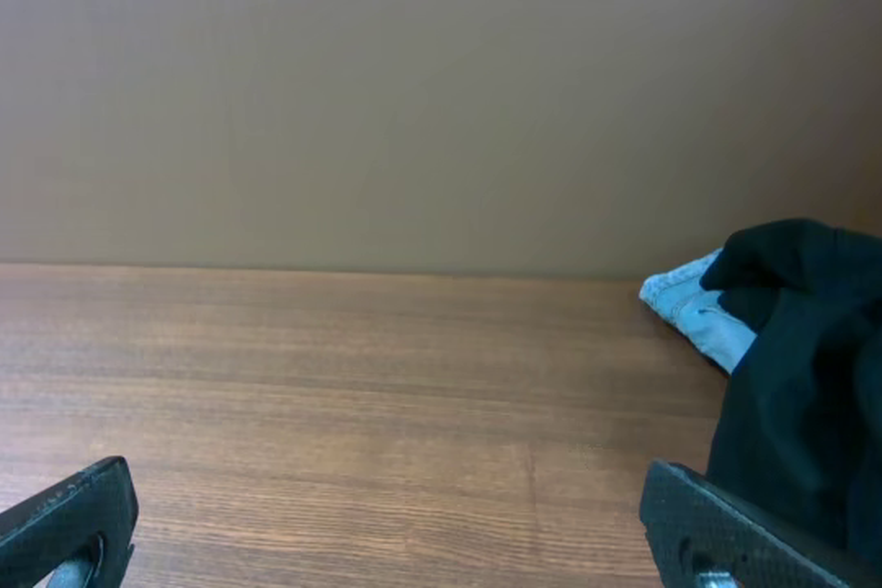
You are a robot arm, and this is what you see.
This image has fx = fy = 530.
What forward distance along the approach axis separates the fingertips from the dark fabric located at (820, 440) in centimetres?
approximately 13.5 centimetres

Tell me whether the dark fabric located at (820, 440) is left or right of the end effector.
right

